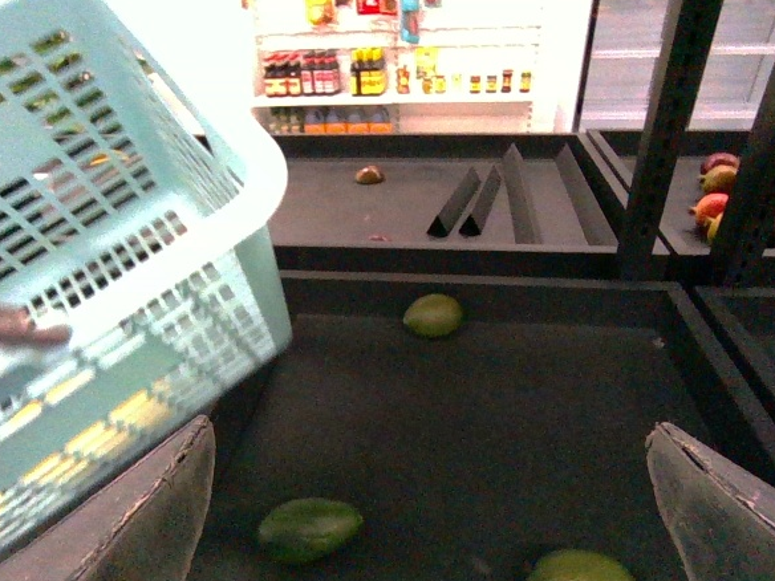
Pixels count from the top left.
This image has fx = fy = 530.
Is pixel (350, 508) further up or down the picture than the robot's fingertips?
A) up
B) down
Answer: B
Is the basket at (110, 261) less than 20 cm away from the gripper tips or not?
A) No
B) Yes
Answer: A
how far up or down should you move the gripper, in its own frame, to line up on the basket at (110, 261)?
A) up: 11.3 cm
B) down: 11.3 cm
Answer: B
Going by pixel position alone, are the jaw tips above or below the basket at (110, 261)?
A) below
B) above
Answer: A
